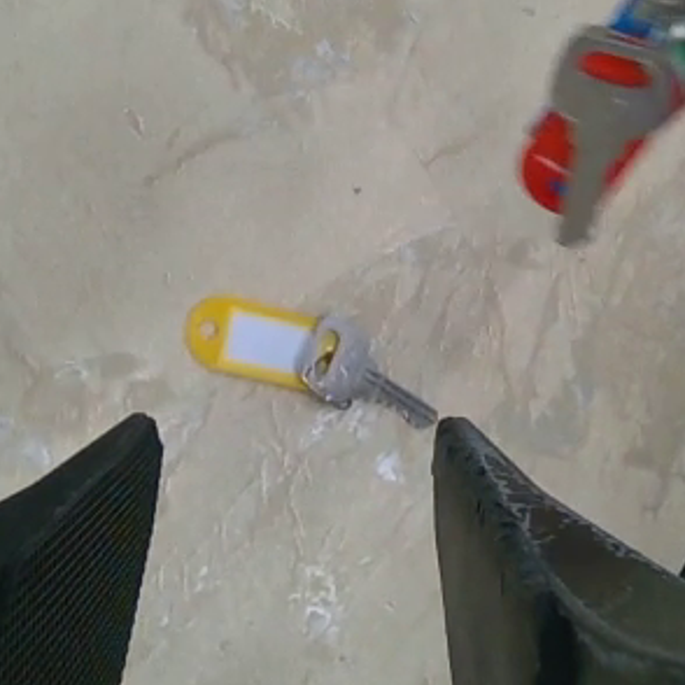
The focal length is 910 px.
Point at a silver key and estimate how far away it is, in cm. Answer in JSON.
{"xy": [339, 366], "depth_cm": 27.6}
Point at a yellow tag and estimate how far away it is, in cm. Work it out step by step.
Location: (250, 339)
Edge pixels: (188, 324), (301, 352)
Size in the image = √((301 - 188)² + (352 - 324)²) = 116 px
Physical size ≈ 3.5 cm
Depth = focal length × physical size / size in the image = 910 × 3.5 / 116 = 27.5 cm
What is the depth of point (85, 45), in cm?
25.4
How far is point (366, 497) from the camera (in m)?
0.278
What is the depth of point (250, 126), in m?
0.275
